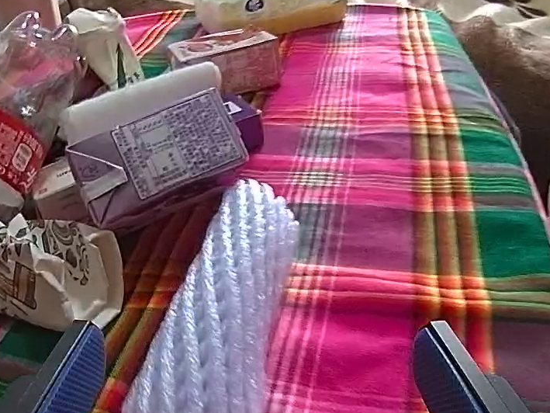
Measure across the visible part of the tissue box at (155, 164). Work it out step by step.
Actual span ≈ 7.1 cm
Opposite edges: (81, 195), (239, 131)
Apparent span = √((239 - 81)² + (195 - 131)²) = 170 px
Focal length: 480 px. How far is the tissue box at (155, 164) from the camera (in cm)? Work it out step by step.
Depth = focal length × actual span / apparent span = 480 × 7.1 / 170 = 20.0 cm
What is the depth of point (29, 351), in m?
0.174
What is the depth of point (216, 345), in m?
0.136
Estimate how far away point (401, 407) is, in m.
0.141
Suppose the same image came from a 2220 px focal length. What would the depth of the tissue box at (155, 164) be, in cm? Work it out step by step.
Depth = focal length × actual span / apparent span = 2220 × 7.1 / 170 = 92.7 cm
